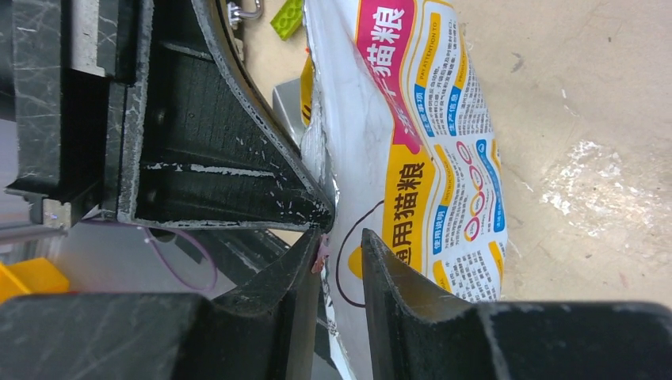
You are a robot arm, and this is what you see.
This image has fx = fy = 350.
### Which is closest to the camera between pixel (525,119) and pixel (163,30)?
Pixel (163,30)

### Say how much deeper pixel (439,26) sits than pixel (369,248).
7.9 cm

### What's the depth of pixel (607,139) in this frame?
33.9 cm

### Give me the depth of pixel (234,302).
7.2 cm

